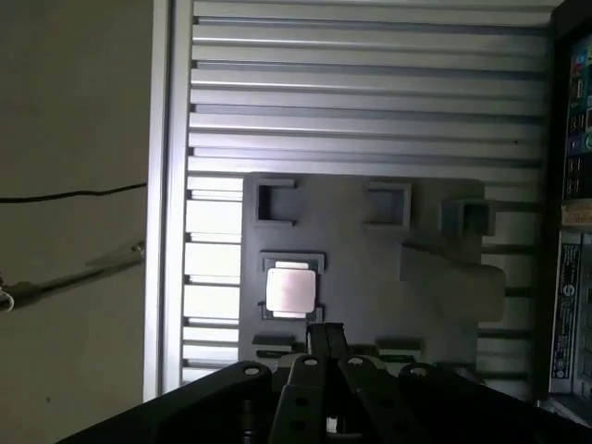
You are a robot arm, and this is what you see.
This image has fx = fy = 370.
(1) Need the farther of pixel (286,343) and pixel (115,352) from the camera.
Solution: pixel (115,352)
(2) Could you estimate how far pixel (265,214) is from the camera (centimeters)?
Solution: 32.5 cm
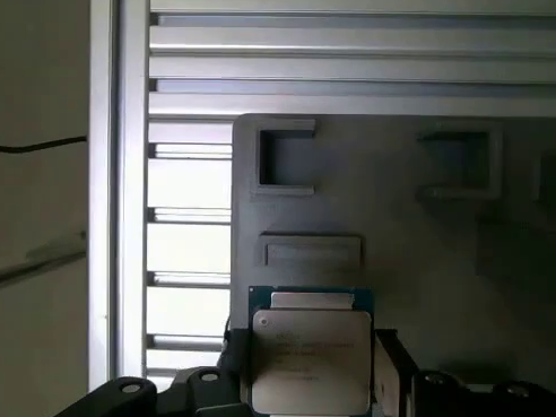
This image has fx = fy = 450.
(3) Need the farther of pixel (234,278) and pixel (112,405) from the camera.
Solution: pixel (234,278)
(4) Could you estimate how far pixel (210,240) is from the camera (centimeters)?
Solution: 27.5 cm
